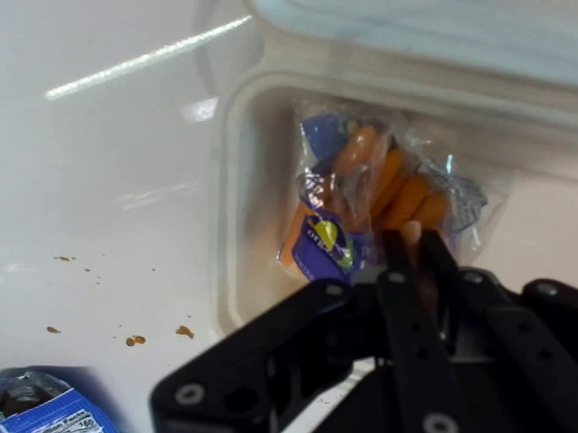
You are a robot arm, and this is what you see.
### Need depth of pixel (123,339) from the camera.
About 33.7 centimetres.

### Assess if the carrot located at (412,228) is at a larger distance from the camera than pixel (84,302). Yes or no?
No.

### Tell me how far into the scene pixel (9,70) sits, measured from the camera.
About 23.1 centimetres.

### does the camera sit more than 40 centimetres from pixel (463,186)
Yes or no?
No.

